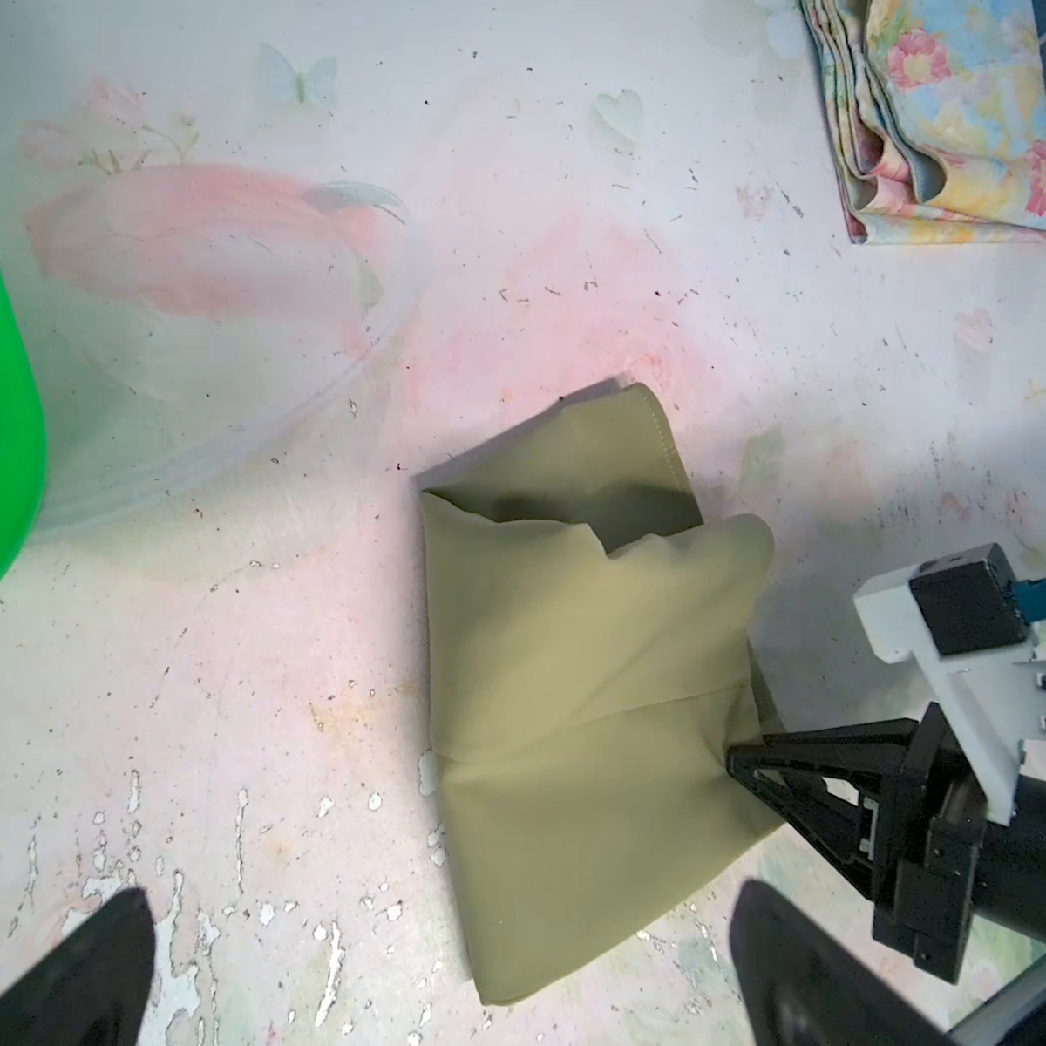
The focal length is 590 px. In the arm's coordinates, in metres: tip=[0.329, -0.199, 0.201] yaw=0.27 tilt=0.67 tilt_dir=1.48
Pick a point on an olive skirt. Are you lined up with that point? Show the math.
Olive skirt: at (573, 689)
Where the gripper would land, going straight down: (325, 742)
Error right in the image ~ 0.112 m
Error up in the image ~ 0.022 m
Image right, in the arm's axes = (cos(yaw), sin(yaw)) = (cos(0.27), sin(0.27)) = (0.964, 0.267)
Image up, in the arm's axes = (-sin(yaw), cos(yaw)) = (-0.267, 0.964)
Move = error right * image right + error up * image up = 0.112 * (0.964, 0.267) + 0.022 * (-0.267, 0.964) = (0.102, 0.051) m
Goal = tip + move = (0.329, -0.199) + (0.102, 0.051) = (0.431, -0.148) m
Length of the move = sqrt(0.102**2 + 0.051**2) = 0.114 m
Lined up (within 0.02 m)? 0.114 >= 0.02, so no
